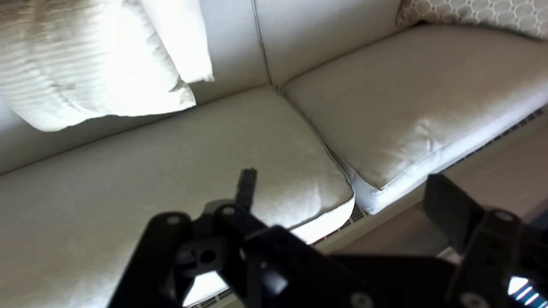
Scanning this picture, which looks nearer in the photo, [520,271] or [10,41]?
[520,271]

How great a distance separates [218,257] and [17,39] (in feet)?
1.99

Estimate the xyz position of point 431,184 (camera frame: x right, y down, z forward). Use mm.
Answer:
(76, 15, 155)

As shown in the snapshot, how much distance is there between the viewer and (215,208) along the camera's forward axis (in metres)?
0.12

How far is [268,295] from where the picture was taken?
0.10 m

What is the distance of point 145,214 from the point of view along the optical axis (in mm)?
607

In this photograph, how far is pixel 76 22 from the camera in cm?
50.7

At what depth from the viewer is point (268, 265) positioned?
0.292ft

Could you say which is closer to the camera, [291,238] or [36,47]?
[291,238]

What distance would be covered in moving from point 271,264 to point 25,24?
0.64 m

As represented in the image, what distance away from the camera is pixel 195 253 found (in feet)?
0.37

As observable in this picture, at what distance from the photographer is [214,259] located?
11.7 centimetres

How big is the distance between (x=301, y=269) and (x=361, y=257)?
25 mm

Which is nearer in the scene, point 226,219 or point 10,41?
point 226,219

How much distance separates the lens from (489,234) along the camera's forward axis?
98mm

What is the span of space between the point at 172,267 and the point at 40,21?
603 millimetres

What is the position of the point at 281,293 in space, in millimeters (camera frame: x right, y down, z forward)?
(1, 37, 84)
